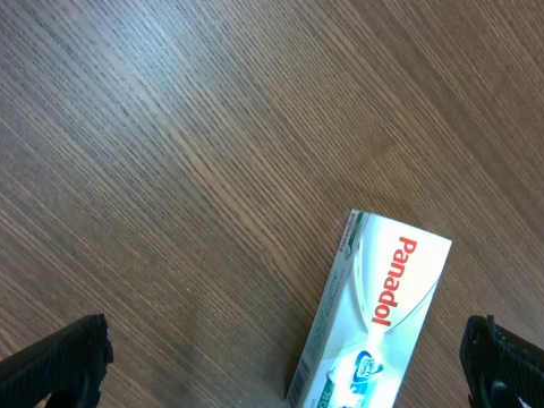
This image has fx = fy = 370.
(1) how far away is the Panadol box located at (384, 317) from the spot at pixel (373, 31)
No need to be exact. Reply in plain English.
Solution: It comes to 0.16 m.
(2) Guess how far the Panadol box located at (384, 317) is from the lens. No need to be exact. Reply in plain English.
Solution: Maybe 0.19 m.
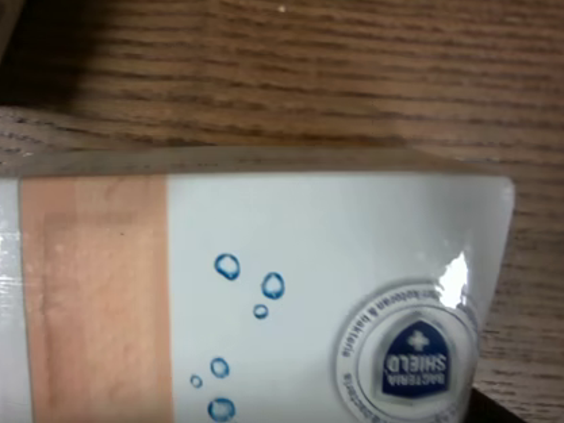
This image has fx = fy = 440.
(3) how far away is the glossy white plaster box located at (211, 306) from the spot at pixel (73, 16)
No need to be exact. Reply in plain English.
Solution: It comes to 0.06 m.
(4) Guess how far the glossy white plaster box located at (211, 306) is from the lens. No need to be exact. Reply in plain English.
Solution: Maybe 0.06 m.
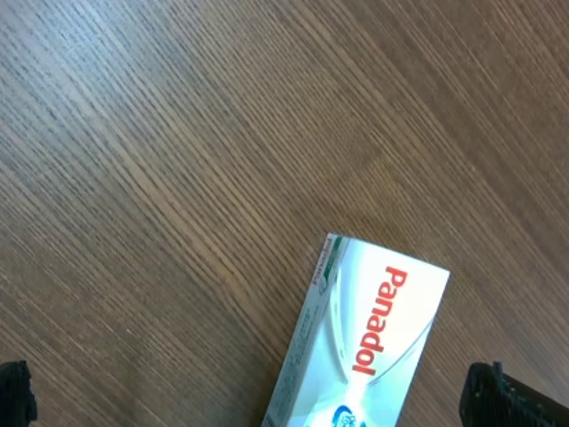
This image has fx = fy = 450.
(5) how far away is the white Panadol box located at (362, 354) from the spot at pixel (97, 68)
No need to be exact. Reply in plain English.
Solution: It comes to 0.16 m.
(6) Guess how far the white Panadol box located at (362, 354) is from the lens. No need to be exact. Reply in plain English.
Solution: Maybe 0.19 m.
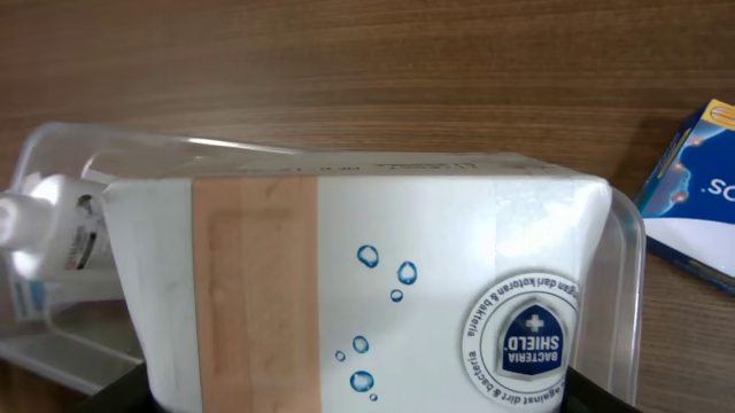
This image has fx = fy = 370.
(7) how far away is the white box located at (379, 252) from the spot at pixel (528, 147)
No need to be exact. Reply in plain English.
Solution: It comes to 0.21 m.
(8) Guess how far the container located at (230, 147) is from the lens. No need to be exact. Reply in plain English.
Solution: Maybe 0.30 m.
